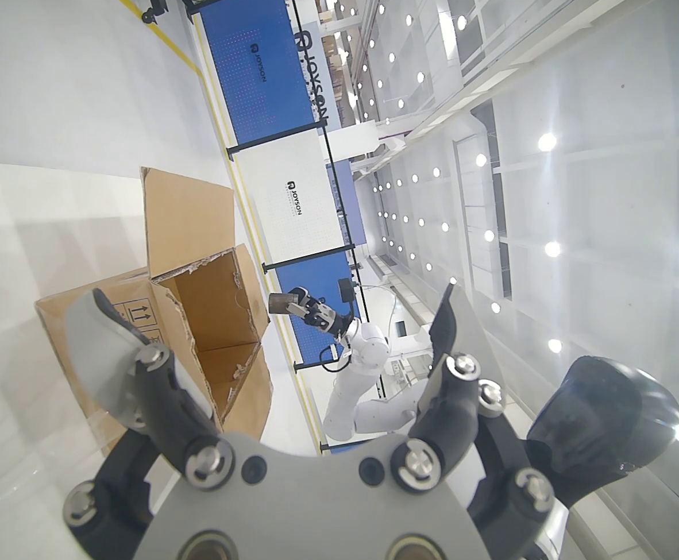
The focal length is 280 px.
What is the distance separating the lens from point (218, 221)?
466 millimetres

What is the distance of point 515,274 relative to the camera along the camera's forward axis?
5.127 metres

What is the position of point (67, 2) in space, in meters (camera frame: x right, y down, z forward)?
(-1.298, -1.345, 1.017)

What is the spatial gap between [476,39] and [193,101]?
4.622 metres

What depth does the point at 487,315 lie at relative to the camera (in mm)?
6018

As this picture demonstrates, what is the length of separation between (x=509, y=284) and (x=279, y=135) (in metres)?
4.930

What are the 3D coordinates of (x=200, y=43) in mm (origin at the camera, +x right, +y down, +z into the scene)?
(-1456, -2497, 2626)

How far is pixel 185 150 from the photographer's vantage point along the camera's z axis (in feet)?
6.568

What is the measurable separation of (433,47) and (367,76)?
2892mm

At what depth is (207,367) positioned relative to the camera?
0.548 m

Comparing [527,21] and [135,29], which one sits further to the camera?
[527,21]

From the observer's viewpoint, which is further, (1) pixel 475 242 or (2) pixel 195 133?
(1) pixel 475 242

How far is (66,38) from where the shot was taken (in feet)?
3.313

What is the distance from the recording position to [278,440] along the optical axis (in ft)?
8.711

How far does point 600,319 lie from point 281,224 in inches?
176.70

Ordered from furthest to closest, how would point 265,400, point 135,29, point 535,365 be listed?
point 535,365 → point 135,29 → point 265,400

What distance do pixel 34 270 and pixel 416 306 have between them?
748.9 centimetres

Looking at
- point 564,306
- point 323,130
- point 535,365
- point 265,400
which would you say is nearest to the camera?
point 265,400

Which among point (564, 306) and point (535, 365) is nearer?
point (564, 306)

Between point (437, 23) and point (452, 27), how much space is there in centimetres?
27.0

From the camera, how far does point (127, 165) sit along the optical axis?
4.337ft

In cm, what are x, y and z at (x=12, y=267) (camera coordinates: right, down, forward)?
(-37.8, -1.4, 26.4)

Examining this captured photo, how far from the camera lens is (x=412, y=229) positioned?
7858mm
